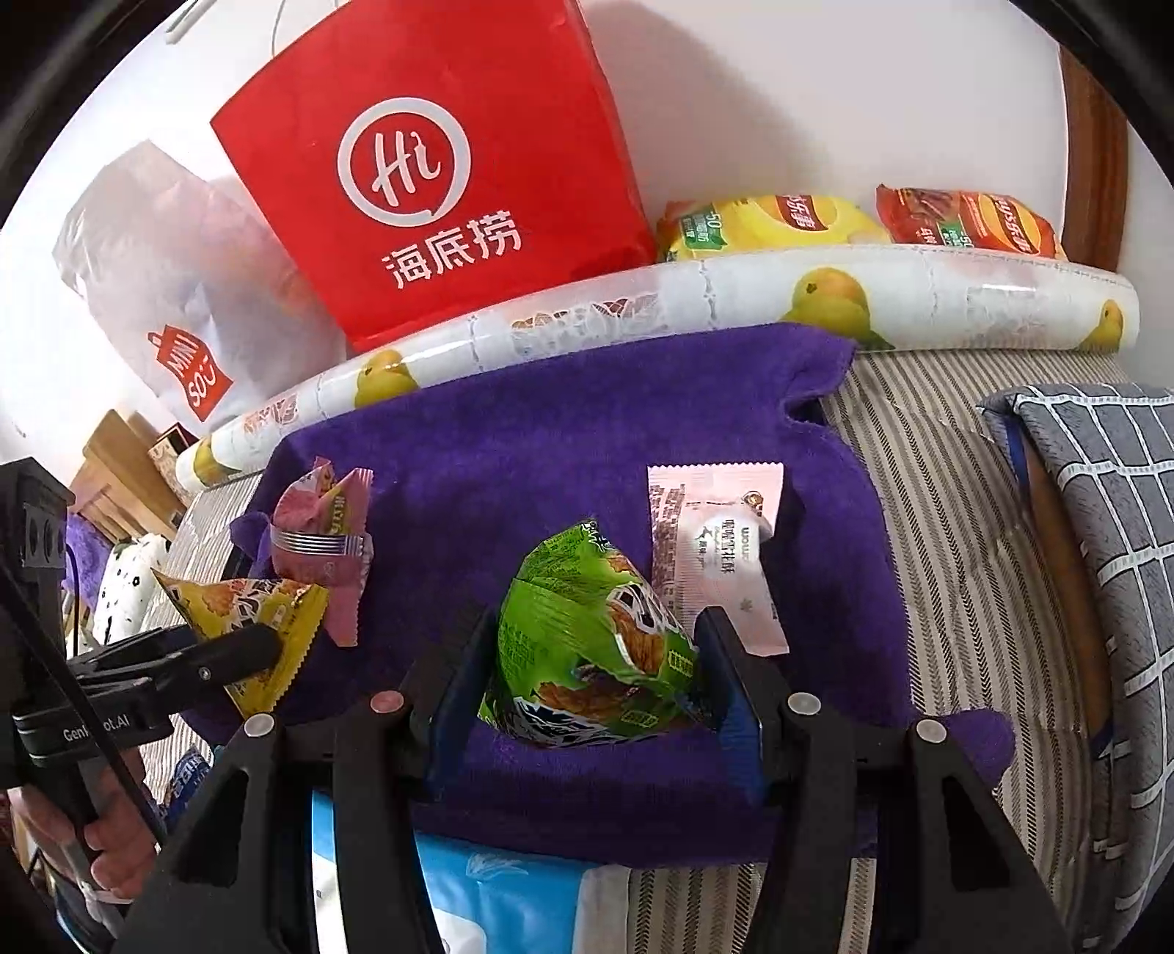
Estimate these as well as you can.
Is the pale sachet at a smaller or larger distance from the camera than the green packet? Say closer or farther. farther
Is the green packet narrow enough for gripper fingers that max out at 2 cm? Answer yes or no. no
